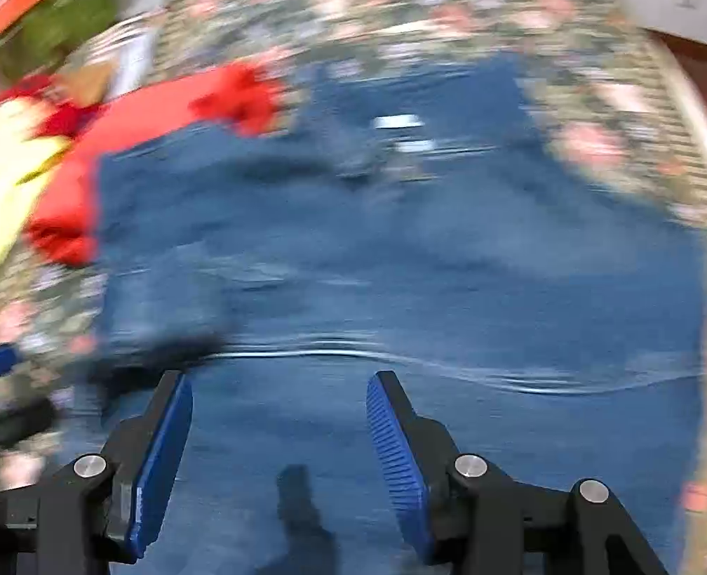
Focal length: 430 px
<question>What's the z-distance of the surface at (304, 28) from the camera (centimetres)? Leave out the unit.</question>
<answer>47.8</answer>
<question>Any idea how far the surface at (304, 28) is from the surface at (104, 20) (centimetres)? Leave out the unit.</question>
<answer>127.8</answer>
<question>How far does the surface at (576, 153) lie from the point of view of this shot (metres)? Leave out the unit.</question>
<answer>0.284</answer>
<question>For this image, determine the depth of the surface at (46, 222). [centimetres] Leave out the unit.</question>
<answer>30.9</answer>
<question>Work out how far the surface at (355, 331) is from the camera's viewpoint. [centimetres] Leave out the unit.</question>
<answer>22.7</answer>
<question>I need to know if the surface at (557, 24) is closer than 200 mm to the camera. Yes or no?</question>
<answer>No</answer>
